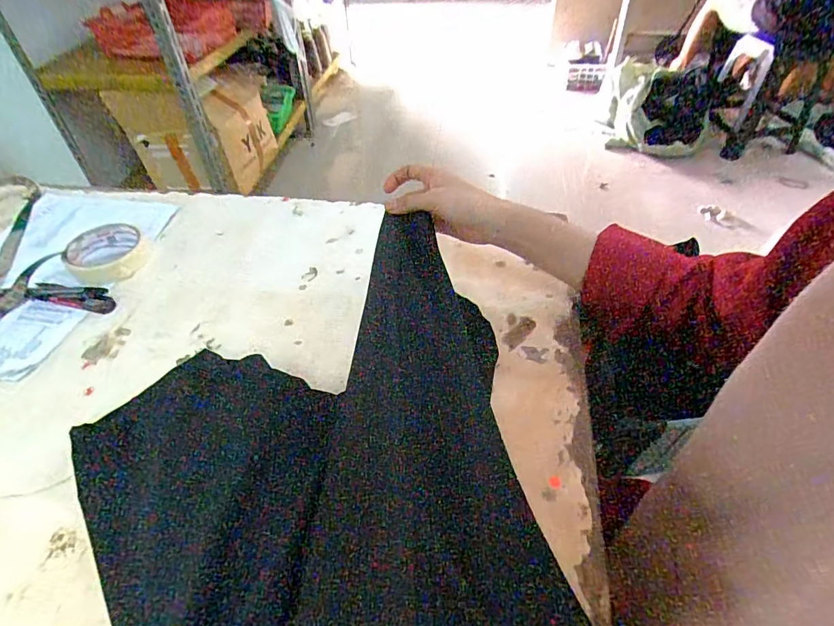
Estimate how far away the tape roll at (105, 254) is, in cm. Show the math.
Endpoints: (62, 253), (149, 253)
Real size ≈ 10.3 cm
Size in the image = 149 − 62 = 87 px
Focal length ≈ 460 px
Distance from the camera = focal length × real size / size in the image = 460 × 10.3 / 87 = 54.5 cm
